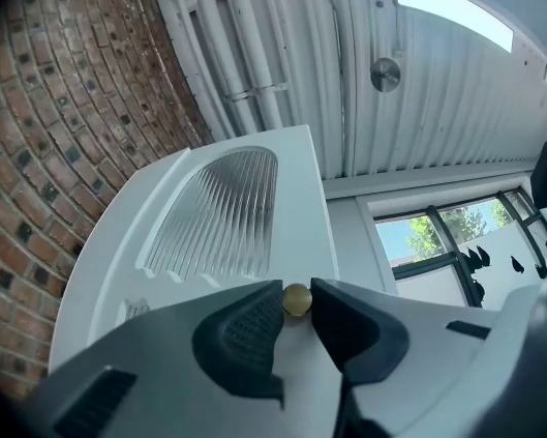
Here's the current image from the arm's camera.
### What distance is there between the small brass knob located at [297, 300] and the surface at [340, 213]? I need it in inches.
58.9in

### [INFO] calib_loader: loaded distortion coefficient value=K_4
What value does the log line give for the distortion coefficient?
K_4

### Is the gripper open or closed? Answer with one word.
Closed

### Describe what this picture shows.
A gripper with dark fingertips holds a small round brass-coloured knob in front of a white panel with a ribbed inset, with a brick wall, a white corrugated ceiling and windows around it.

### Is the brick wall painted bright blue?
No, the bricks are reddish brown.

